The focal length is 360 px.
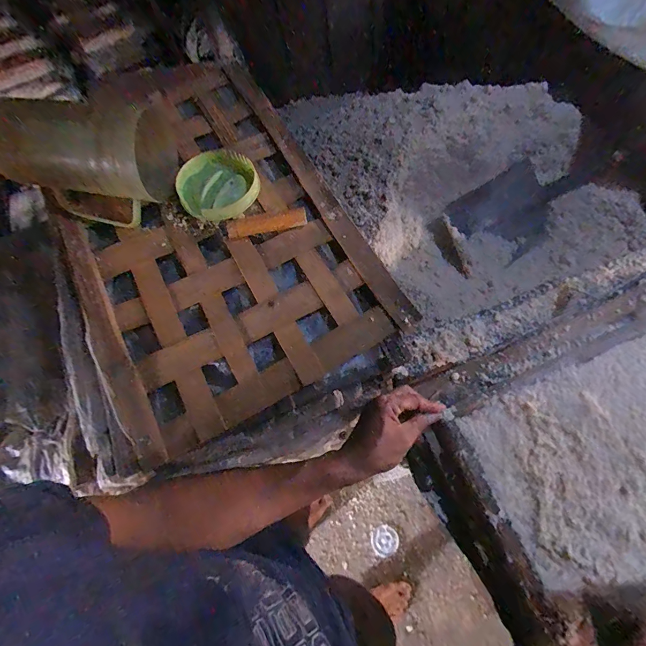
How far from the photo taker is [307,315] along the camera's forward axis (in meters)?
0.447

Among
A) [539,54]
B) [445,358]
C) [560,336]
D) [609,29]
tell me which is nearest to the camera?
[560,336]

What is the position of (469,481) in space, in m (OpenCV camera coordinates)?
(0.178, 0.193, 0.436)

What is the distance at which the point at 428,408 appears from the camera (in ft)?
1.523

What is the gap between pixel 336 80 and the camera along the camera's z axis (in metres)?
1.021

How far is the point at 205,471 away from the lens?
0.416m

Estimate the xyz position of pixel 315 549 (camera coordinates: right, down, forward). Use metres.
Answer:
(-0.026, 0.762, 1.206)

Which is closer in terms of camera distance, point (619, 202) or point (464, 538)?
point (464, 538)

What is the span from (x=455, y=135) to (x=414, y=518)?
1.195 metres

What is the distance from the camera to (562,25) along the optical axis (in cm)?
92.6

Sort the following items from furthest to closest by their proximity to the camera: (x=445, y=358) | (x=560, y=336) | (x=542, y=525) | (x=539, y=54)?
(x=539, y=54), (x=445, y=358), (x=560, y=336), (x=542, y=525)

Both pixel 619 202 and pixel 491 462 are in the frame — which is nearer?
pixel 491 462

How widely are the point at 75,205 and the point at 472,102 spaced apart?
0.897m

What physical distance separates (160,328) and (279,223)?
20.3 cm

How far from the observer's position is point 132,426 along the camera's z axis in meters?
0.400

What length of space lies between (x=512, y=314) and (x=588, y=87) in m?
0.731

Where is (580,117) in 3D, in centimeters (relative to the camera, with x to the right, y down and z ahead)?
(68.5, -54.7, 95.3)

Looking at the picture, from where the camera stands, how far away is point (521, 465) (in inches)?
16.95

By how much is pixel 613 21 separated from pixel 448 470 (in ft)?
3.625

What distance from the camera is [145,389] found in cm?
41.1

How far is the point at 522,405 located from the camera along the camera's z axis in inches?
17.98

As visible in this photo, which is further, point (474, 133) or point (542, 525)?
point (474, 133)

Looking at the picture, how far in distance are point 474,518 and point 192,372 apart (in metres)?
0.374
